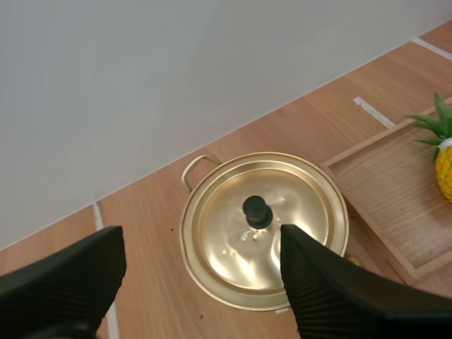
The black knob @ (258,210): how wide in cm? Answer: 2.5 centimeters
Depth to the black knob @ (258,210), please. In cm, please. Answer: 25.5 centimeters
